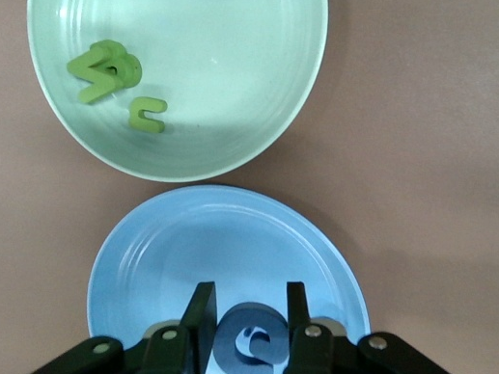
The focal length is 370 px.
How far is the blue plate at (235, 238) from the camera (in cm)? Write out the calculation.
Physical size ≈ 17.8 cm
Edges: (94, 267), (345, 262)
Size in pixels = √((345 − 94)² + (267 − 262)²) = 251 px
Distance from the camera = focal length × physical size / size in pixels = 370 × 17.8 / 251 = 26.2 cm
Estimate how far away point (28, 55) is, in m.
0.280
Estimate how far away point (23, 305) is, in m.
0.313
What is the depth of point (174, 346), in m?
0.110
